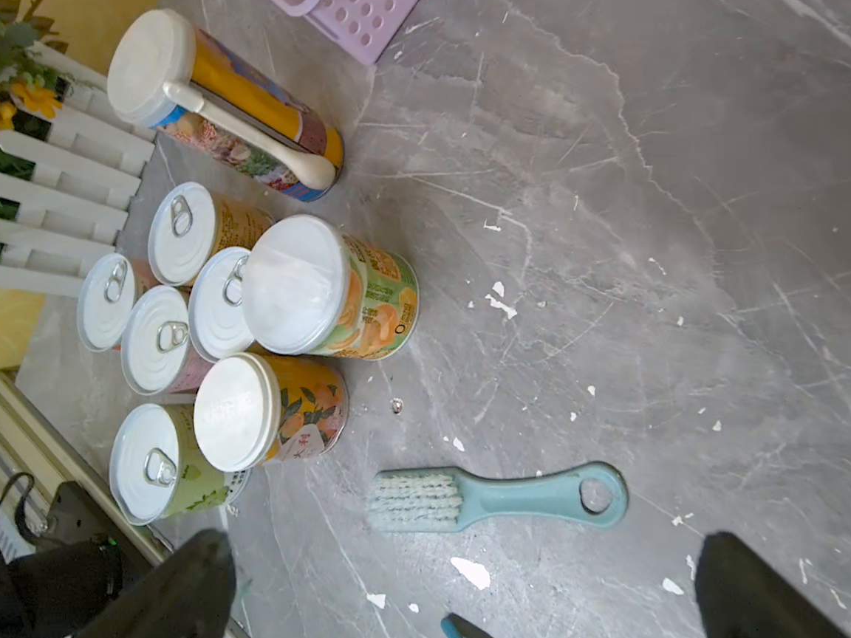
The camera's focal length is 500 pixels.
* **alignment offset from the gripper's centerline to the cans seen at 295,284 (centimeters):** left 9.1 and down 4.3
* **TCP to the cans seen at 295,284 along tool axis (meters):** 0.186
